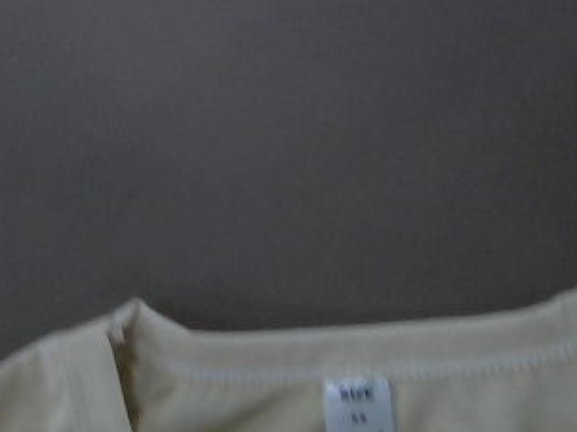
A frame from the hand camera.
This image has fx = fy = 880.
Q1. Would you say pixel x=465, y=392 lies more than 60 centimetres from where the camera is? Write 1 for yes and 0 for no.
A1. 0

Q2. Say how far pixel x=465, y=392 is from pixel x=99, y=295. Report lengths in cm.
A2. 12.1

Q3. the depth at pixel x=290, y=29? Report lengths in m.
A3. 0.290

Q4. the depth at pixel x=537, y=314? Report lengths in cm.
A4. 26.7

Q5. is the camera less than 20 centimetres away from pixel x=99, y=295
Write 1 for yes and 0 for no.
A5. 0

